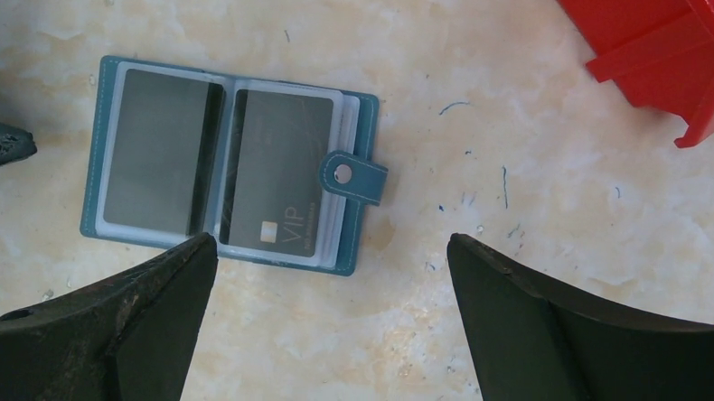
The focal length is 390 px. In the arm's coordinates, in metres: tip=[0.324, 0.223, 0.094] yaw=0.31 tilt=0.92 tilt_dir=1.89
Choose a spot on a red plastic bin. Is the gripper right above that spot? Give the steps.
Red plastic bin: pixel (646, 12)
Spot straight below the gripper: (336, 230)
Gap right in the picture ≈ 0.140 m
Gap up in the picture ≈ 0.101 m
Picture right, in the arm's axes = (cos(yaw), sin(yaw)) = (cos(0.31), sin(0.31)) = (0.952, 0.305)
Picture up, in the arm's axes = (-sin(yaw), cos(yaw)) = (-0.305, 0.952)
Move = gap right · picture right + gap up · picture up = 0.140 · (0.952, 0.305) + 0.101 · (-0.305, 0.952) = (0.102, 0.139) m
Goal = tip + move = (0.324, 0.223) + (0.102, 0.139) = (0.426, 0.362) m
Length of the move = √(0.102² + 0.139²) = 0.172 m
Lined up (within 0.02 m)? 0.172 ≥ 0.02, so no
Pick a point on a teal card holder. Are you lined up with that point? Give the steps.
Teal card holder: pixel (361, 189)
Spot straight below the gripper: (336, 230)
Gap right in the picture ≈ 0.013 m
Gap up in the picture ≈ 0.022 m
Picture right, in the arm's axes = (cos(yaw), sin(yaw)) = (cos(0.31), sin(0.31)) = (0.952, 0.305)
Picture up, in the arm's axes = (-sin(yaw), cos(yaw)) = (-0.305, 0.952)
Move = gap right · picture right + gap up · picture up = 0.013 · (0.952, 0.305) + 0.022 · (-0.305, 0.952) = (0.006, 0.025) m
Goal = tip + move = (0.324, 0.223) + (0.006, 0.025) = (0.330, 0.248) m
Length of the move = √(0.006² + 0.025²) = 0.026 m
Lined up (within 0.02 m)? 0.026 ≥ 0.02, so no
